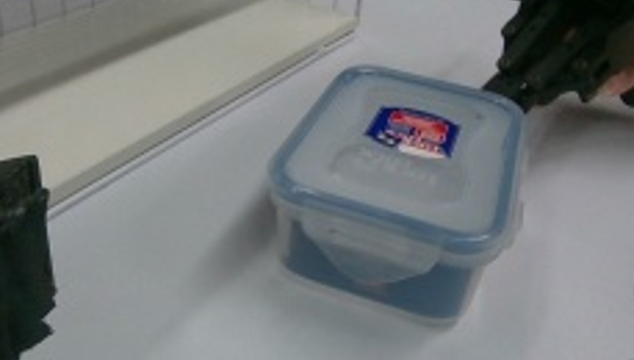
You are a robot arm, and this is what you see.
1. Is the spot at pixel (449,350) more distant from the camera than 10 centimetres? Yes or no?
yes
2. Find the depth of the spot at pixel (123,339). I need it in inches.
8.8 inches
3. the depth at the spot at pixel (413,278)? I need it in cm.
23.3 centimetres
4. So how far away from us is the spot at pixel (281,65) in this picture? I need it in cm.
39.8 centimetres
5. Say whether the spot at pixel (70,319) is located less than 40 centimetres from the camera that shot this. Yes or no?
yes
